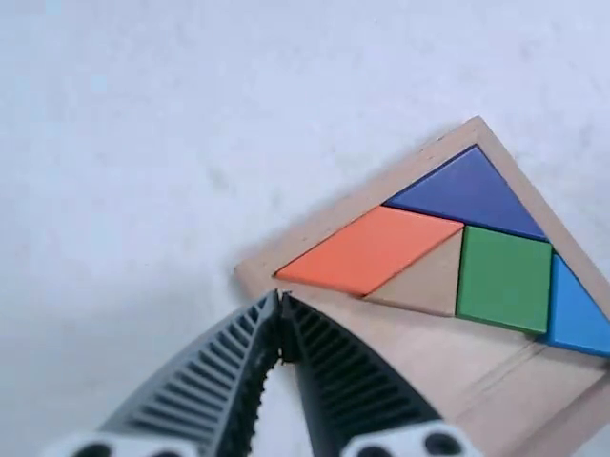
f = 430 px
<question>Let me know the depth of pixel (4, 69). Give it in m.</question>
<answer>0.177 metres</answer>
<question>I'd like the distance from the camera to pixel (144, 273). Give it in m.</question>
<answer>0.162 metres</answer>
<question>what's the real distance pixel (194, 154) to pixel (91, 102)
Give it in m.</question>
<answer>0.048 metres</answer>
<question>How far does pixel (194, 154) lie from the point of view of this shot, in m?</question>
<answer>0.175 metres</answer>
<question>distance camera pixel (322, 29)
Give it in m.</question>
<answer>0.195 metres</answer>
<question>What distance is pixel (570, 66) from the camera at, in m?</question>
<answer>0.201 metres</answer>
